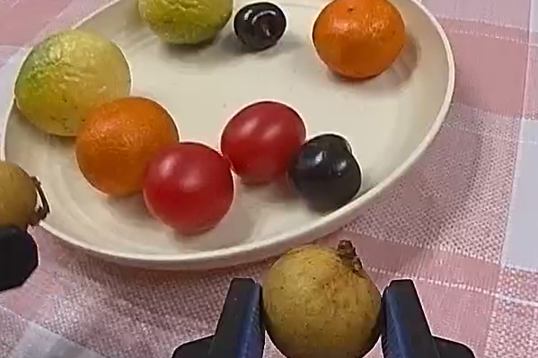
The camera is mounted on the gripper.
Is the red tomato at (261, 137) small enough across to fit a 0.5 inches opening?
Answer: no
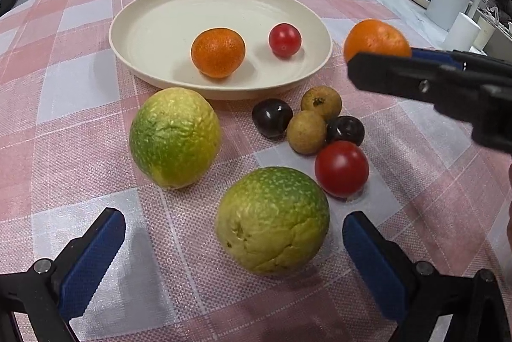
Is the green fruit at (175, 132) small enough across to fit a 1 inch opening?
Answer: no
